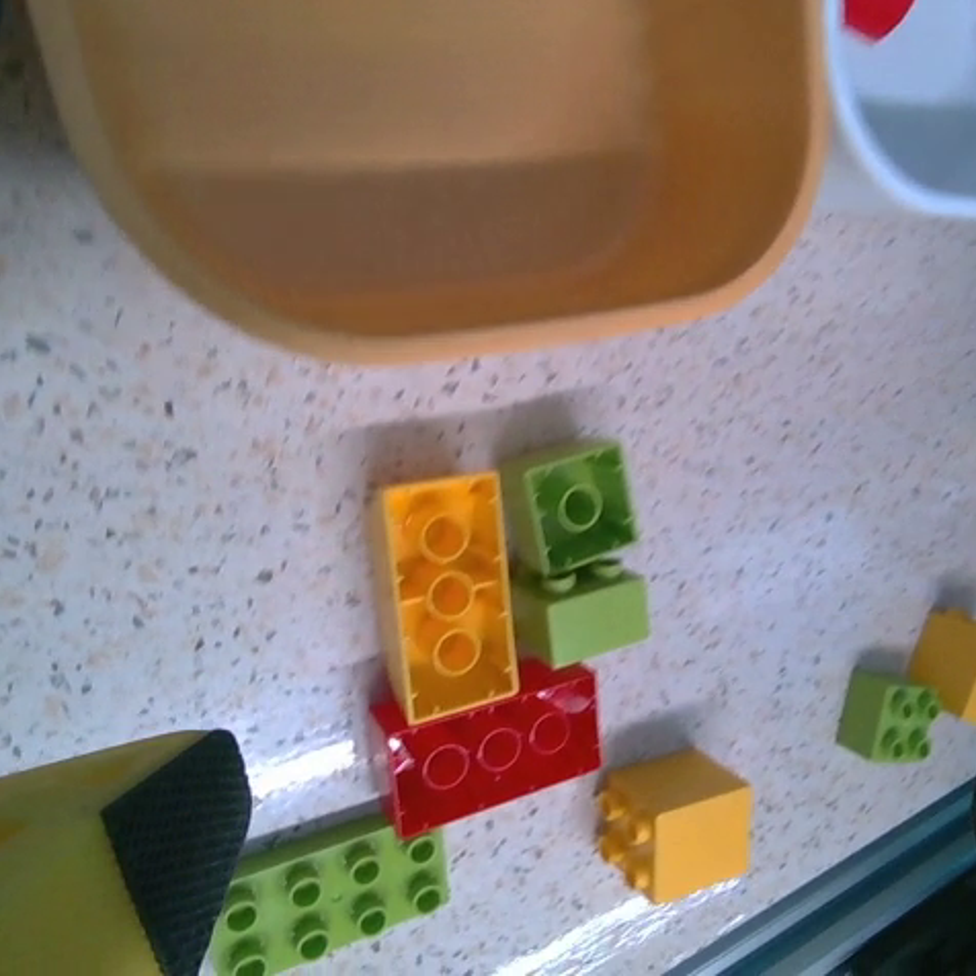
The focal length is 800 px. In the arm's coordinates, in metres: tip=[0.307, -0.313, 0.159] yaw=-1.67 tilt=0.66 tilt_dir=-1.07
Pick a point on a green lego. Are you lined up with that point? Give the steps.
Green lego: at (888, 714)
Going straight down, the gripper lands at: (324, 555)
Error right in the image ≈ 0.208 m
Error up in the image ≈ -0.083 m
Image right, in the arm's axes = (cos(yaw), sin(yaw)) = (cos(-1.67), sin(-1.67)) = (-0.099, -0.995)
Image up, in the arm's axes = (-sin(yaw), cos(yaw)) = (0.995, -0.099)
Move = error right * image right + error up * image up = 0.208 * (-0.099, -0.995) + (-0.083) * (0.995, -0.099) = (-0.103, -0.199) m
Goal = tip + move = (0.307, -0.313) + (-0.103, -0.199) = (0.204, -0.512) m
Distance to move = sqrt((-0.103)^2 + (-0.199)^2) = 0.224 m
Lined up (within 0.02 m)? 0.224 >= 0.02, so no
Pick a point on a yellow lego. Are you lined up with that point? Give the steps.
Yellow lego: at (673, 812)
Going straight down, the gripper lands at: (324, 555)
Error right in the image ≈ 0.095 m
Error up in the image ≈ -0.086 m
Image right, in the arm's axes = (cos(yaw), sin(yaw)) = (cos(-1.67), sin(-1.67)) = (-0.099, -0.995)
Image up, in the arm's axes = (-sin(yaw), cos(yaw)) = (0.995, -0.099)
Move = error right * image right + error up * image up = 0.095 * (-0.099, -0.995) + (-0.086) * (0.995, -0.099) = (-0.095, -0.086) m
Goal = tip + move = (0.307, -0.313) + (-0.095, -0.086) = (0.212, -0.399) m
Distance to move = sqrt((-0.095)^2 + (-0.086)^2) = 0.128 m
Lined up (within 0.02 m)? 0.128 >= 0.02, so no
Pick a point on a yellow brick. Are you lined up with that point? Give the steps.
Yellow brick: at (970, 659)
Going straight down, the gripper lands at: (324, 555)
Error right in the image ≈ 0.248 m
Error up in the image ≈ -0.066 m
Image right, in the arm's axes = (cos(yaw), sin(yaw)) = (cos(-1.67), sin(-1.67)) = (-0.099, -0.995)
Image up, in the arm's axes = (-sin(yaw), cos(yaw)) = (0.995, -0.099)
Move = error right * image right + error up * image up = 0.248 * (-0.099, -0.995) + (-0.066) * (0.995, -0.099) = (-0.090, -0.240) m
Goal = tip + move = (0.307, -0.313) + (-0.090, -0.240) = (0.217, -0.553) m
Distance to move = sqrt((-0.090)^2 + (-0.240)^2) = 0.256 m
Lined up (within 0.02 m)? 0.256 >= 0.02, so no
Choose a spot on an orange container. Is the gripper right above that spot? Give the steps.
Orange container: at (386, 177)
Going straight down, the gripper lands at: (324, 555)
Error right in the image ≈ 0.017 m
Error up in the image ≈ 0.099 m
Image right, in the arm's axes = (cos(yaw), sin(yaw)) = (cos(-1.67), sin(-1.67)) = (-0.099, -0.995)
Image up, in the arm's axes = (-sin(yaw), cos(yaw)) = (0.995, -0.099)
Move = error right * image right + error up * image up = 0.017 * (-0.099, -0.995) + 0.099 * (0.995, -0.099) = (0.097, -0.027) m
Goal = tip + move = (0.307, -0.313) + (0.097, -0.027) = (0.404, -0.340) m
Distance to move = sqrt(0.097^2 + (-0.027)^2) = 0.101 m
Lined up (within 0.02 m)? 0.101 >= 0.02, so no
